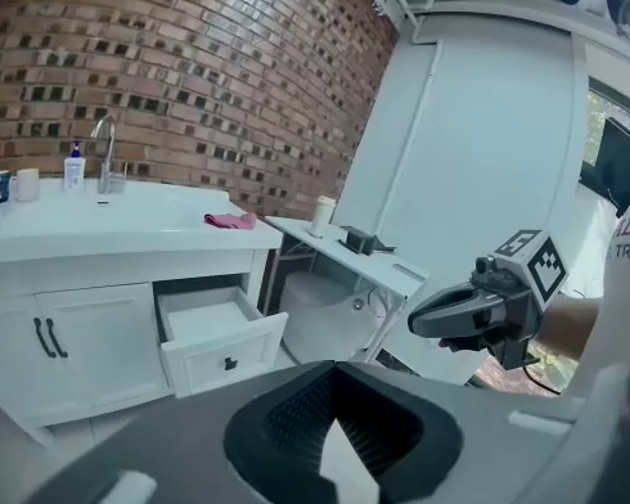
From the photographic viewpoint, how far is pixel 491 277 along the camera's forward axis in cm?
17.9

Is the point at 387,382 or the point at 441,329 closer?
the point at 387,382

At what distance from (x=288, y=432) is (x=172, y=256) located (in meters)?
0.541

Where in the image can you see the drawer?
(219, 341)

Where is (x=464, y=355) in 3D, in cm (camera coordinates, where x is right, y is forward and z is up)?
(95.2, 93.4, -65.9)

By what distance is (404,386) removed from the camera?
0.064 m

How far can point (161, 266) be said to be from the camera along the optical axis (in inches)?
17.29

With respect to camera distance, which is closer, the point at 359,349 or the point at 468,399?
the point at 468,399

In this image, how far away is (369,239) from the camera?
0.997 metres

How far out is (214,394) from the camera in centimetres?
6.1

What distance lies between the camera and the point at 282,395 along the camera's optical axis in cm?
6.3

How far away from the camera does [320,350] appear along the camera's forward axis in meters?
0.934

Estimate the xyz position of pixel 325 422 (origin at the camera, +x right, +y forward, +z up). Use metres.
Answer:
(0.004, 0.082, -0.090)

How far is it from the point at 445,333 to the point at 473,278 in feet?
0.307

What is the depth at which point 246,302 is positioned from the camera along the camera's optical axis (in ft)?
2.165

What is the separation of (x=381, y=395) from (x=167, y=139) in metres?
1.008

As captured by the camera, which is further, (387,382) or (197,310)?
(197,310)

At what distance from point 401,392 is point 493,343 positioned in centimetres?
21.9
